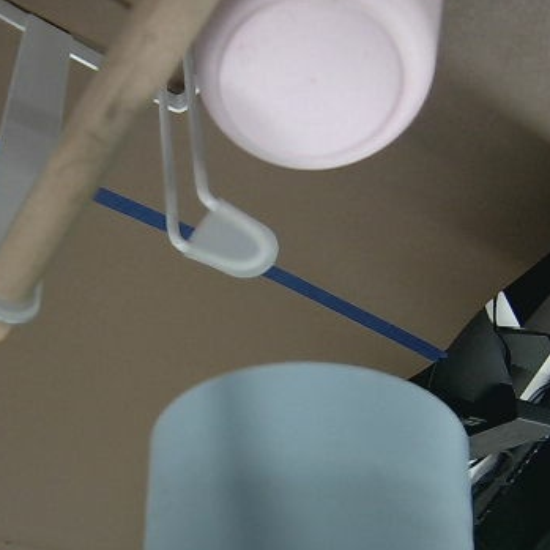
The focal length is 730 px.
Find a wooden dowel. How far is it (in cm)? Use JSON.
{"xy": [163, 24], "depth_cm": 14.3}
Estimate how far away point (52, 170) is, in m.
0.167
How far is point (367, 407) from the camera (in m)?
0.131
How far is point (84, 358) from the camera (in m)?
0.468
